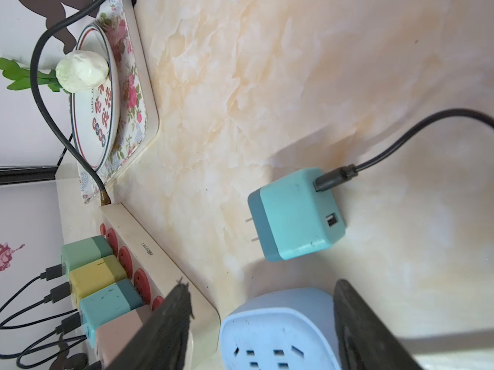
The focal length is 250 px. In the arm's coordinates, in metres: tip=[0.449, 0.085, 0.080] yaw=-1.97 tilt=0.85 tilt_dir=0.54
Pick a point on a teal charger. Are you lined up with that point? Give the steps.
Teal charger: at (295, 213)
Going straight down, the gripper lands at: (341, 249)
Offset right in the image ≈ -0.014 m
Offset up in the image ≈ 0.022 m
Image right, in the arm's axes = (cos(yaw), sin(yaw)) = (cos(-1.97), sin(-1.97)) = (-0.389, -0.921)
Image up, in the arm's axes = (-sin(yaw), cos(yaw)) = (0.921, -0.389)
Move = offset right · image right + offset up · image up = -0.014 · (-0.389, -0.921) + 0.022 · (0.921, -0.389) = (0.026, 0.004) m
New position = tip + move = (0.449, 0.085) + (0.026, 0.004) = (0.475, 0.089) m
Distance to move = √(0.026² + 0.004²) = 0.026 m
Lined up (within 0.02 m)? 0.026 ≥ 0.02, so no
